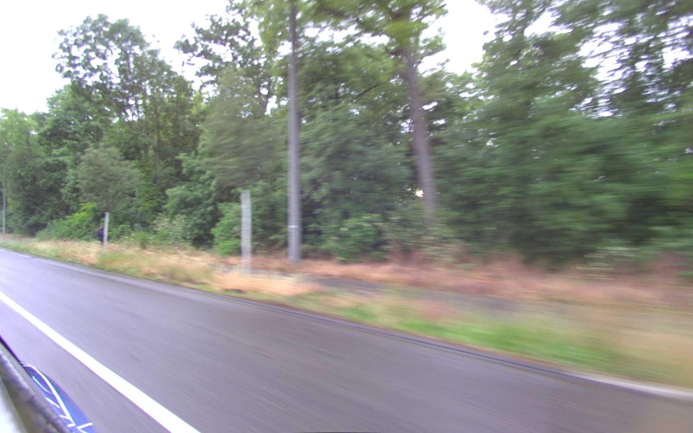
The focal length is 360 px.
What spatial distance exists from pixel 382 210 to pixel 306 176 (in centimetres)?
371

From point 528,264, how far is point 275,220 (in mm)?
11414

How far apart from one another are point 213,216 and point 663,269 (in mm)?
21275

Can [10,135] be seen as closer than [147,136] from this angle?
No

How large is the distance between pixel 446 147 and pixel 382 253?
4712 millimetres

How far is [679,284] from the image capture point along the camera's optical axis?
750cm

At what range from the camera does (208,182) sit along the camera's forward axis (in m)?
23.3

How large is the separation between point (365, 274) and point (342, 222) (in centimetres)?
339

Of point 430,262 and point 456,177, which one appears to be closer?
point 430,262

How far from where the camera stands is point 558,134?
983 cm

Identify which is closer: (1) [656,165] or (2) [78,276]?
(1) [656,165]

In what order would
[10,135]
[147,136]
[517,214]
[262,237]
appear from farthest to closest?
[10,135], [147,136], [262,237], [517,214]

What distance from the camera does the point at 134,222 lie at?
31021 mm

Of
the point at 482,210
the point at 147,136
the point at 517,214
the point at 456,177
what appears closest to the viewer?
the point at 517,214

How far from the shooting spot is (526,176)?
12.0m

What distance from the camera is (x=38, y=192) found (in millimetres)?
47864

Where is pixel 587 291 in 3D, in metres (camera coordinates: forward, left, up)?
(7.75, -5.30, -1.58)

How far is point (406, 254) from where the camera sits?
12.8m

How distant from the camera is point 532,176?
11.9 m

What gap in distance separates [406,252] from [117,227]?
90.1 ft

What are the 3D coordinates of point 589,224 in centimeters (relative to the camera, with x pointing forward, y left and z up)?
(868, -598, -22)

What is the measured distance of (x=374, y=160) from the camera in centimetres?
1423

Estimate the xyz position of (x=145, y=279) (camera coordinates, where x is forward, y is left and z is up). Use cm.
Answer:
(1063, 576, -185)
